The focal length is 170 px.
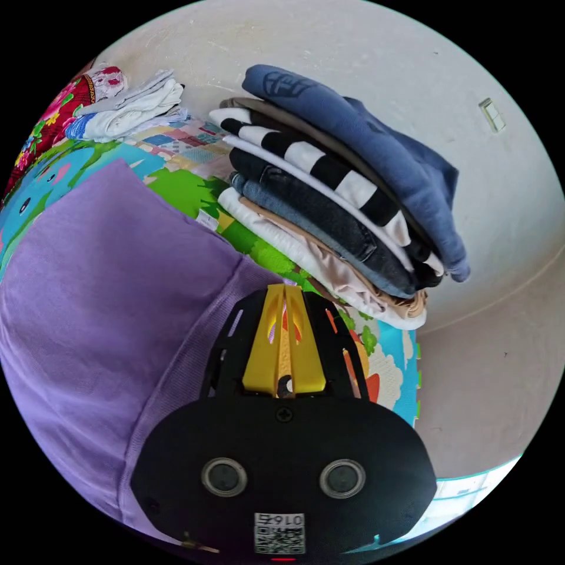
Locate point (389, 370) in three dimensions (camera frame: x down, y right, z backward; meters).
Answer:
(0.200, 0.263, -0.333)

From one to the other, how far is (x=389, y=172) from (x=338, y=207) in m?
0.089

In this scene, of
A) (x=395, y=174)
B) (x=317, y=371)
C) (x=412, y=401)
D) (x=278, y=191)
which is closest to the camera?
(x=317, y=371)

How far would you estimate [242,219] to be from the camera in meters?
0.299

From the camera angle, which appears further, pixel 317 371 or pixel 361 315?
pixel 361 315

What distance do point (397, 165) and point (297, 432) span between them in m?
0.264

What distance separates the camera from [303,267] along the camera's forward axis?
333 mm

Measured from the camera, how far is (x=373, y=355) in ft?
1.082

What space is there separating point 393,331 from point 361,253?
307 millimetres

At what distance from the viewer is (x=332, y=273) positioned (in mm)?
299

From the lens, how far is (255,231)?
30.8cm

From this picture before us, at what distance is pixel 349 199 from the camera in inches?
7.76

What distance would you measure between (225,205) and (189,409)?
33.0cm

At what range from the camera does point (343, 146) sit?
166mm

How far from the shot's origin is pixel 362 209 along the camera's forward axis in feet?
0.649

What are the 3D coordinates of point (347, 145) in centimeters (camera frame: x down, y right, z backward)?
(-18.9, 8.4, -16.0)

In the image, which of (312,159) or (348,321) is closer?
(312,159)

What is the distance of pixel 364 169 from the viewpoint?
6.79 inches

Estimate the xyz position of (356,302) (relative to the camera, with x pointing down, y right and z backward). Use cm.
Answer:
(2.7, 15.8, -34.0)

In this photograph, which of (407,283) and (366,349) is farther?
(366,349)

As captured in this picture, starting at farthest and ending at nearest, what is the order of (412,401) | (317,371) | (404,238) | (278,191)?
(412,401) → (278,191) → (404,238) → (317,371)

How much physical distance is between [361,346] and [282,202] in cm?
32.7

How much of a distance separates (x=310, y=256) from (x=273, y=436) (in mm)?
301
